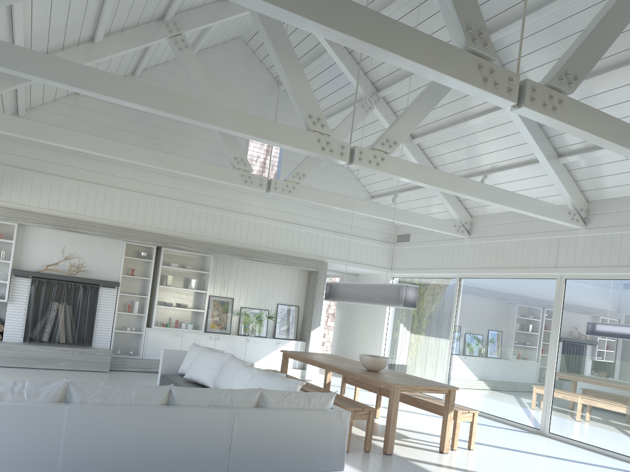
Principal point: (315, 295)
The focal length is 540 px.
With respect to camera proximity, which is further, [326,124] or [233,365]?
[233,365]

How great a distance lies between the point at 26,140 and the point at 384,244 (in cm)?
697

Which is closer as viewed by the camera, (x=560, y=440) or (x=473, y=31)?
(x=473, y=31)

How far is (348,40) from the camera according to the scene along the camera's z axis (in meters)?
3.27

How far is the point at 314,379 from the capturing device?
1123cm

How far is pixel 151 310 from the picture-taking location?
9.82m

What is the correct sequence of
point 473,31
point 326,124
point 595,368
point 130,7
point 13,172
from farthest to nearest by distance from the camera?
point 13,172, point 595,368, point 130,7, point 326,124, point 473,31

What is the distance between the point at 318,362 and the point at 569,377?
3665 millimetres

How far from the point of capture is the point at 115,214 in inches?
361

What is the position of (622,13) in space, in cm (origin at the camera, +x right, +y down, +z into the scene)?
(249, -229, 440)

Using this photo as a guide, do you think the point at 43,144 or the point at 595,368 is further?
the point at 43,144

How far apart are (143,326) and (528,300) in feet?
21.3

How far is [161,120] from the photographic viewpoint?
9470 mm

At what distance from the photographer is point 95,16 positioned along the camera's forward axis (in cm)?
622

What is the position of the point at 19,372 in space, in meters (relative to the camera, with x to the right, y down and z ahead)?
(-4.32, 1.13, 7.93)

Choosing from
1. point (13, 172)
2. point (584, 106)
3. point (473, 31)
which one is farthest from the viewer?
point (13, 172)

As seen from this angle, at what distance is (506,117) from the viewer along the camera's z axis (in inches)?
299

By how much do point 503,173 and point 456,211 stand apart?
1.42 meters

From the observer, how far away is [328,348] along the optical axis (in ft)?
49.8

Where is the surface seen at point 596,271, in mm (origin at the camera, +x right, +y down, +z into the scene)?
(3934, -329, 7581)

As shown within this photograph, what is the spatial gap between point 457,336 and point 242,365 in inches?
197

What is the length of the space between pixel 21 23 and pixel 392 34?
13.3 feet

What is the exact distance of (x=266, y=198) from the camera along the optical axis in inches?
411
